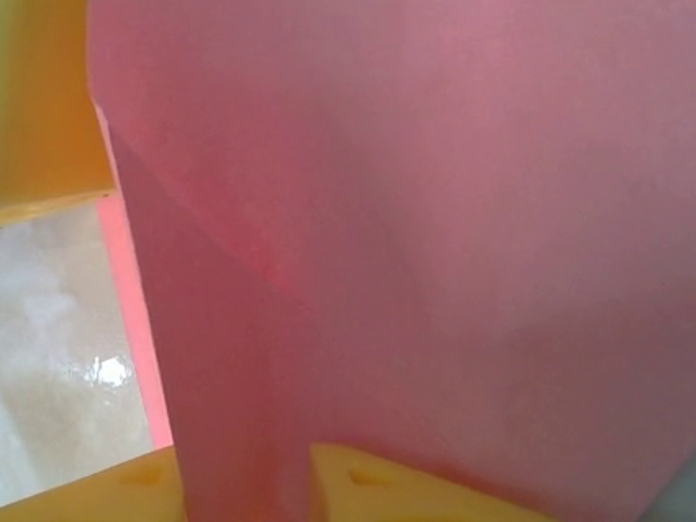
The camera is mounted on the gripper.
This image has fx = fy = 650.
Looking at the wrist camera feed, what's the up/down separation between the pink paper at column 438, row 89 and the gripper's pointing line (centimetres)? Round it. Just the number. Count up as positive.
+5
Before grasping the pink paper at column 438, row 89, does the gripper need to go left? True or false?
False.
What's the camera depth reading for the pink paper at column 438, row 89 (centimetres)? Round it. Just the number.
8
